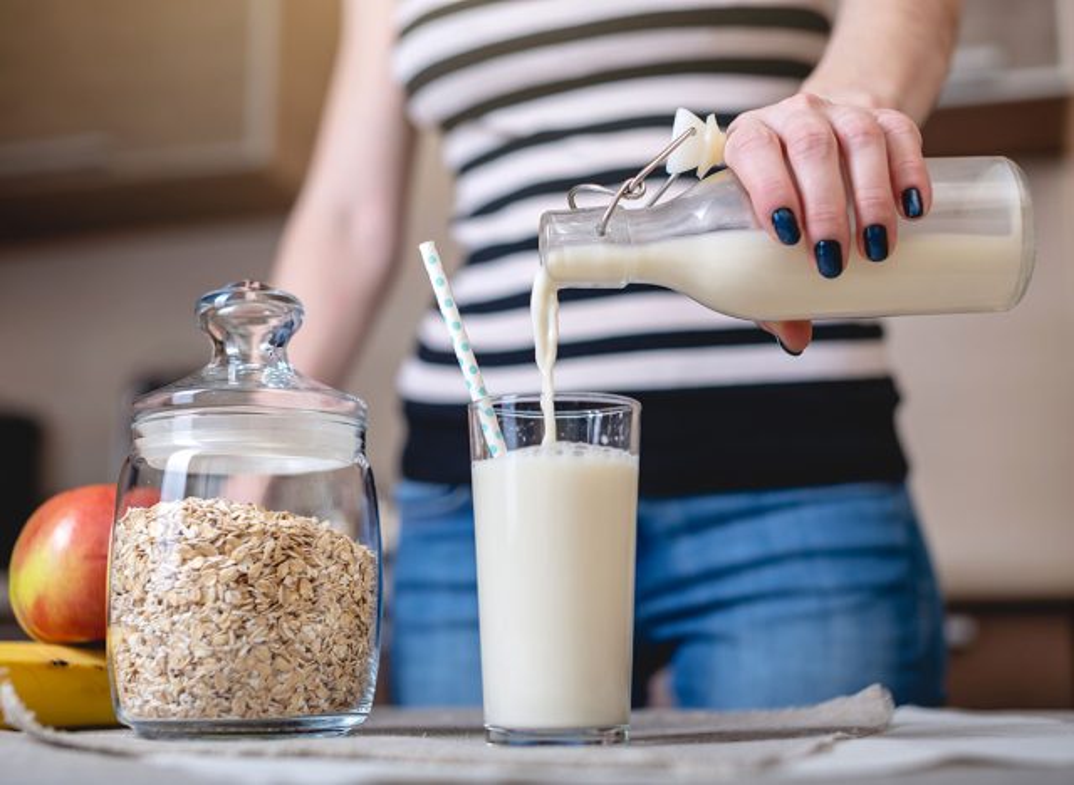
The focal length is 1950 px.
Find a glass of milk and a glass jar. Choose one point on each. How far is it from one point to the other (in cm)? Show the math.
Glass of milk: at (557, 567), depth ≈ 76.4 cm
Glass jar: at (245, 544), depth ≈ 75.3 cm
Gap across the image ≈ 12.1 cm
Depth gap = 76.4 - 75.3 = 1.1 cm
Distance = sqrt(gap across the image^2 + depth gap^2) = sqrt(12.1^2 + 1.1^2) = 12.1 cm
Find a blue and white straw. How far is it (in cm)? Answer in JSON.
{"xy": [462, 349], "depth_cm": 82.1}
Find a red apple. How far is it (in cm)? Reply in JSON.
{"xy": [64, 567], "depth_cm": 83.4}
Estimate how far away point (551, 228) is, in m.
0.772
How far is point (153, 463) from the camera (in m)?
0.790
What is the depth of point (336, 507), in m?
0.803
